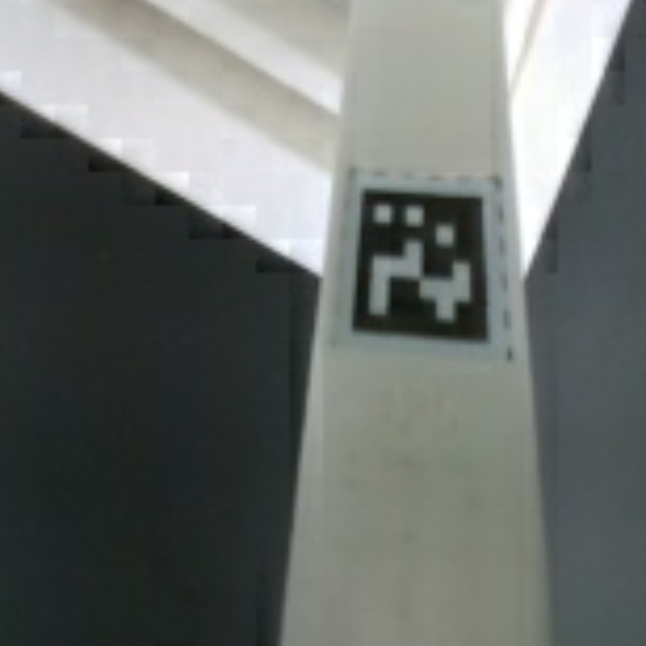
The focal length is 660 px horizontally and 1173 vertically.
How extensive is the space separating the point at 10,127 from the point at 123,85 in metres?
0.06

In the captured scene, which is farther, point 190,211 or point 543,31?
point 190,211

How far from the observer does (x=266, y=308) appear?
0.24 m

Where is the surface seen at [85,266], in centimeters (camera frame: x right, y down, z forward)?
(-8.3, -1.1, 24.0)

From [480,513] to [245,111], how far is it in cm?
12.4

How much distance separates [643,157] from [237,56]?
132 millimetres

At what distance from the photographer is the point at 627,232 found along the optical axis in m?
0.22

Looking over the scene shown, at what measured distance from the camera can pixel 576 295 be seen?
23.3cm

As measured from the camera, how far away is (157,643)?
1.015 ft

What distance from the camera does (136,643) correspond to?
310 millimetres

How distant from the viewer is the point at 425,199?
0.329 feet

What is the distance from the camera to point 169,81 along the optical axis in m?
0.18

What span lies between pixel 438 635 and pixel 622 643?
26.2 centimetres

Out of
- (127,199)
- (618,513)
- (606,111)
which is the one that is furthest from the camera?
(618,513)

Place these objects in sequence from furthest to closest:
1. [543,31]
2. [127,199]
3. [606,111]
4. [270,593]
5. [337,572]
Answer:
[270,593] > [127,199] > [606,111] > [543,31] > [337,572]

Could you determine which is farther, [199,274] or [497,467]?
[199,274]

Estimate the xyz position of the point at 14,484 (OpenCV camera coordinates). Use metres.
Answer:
(-0.126, 0.037, 0.279)

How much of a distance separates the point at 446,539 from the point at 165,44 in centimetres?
13.4

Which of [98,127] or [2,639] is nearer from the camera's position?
[98,127]

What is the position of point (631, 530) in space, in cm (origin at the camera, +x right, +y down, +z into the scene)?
(12.9, 4.9, 27.0)

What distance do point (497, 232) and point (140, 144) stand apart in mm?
123

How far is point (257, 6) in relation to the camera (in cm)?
18.9

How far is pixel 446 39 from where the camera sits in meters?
0.12
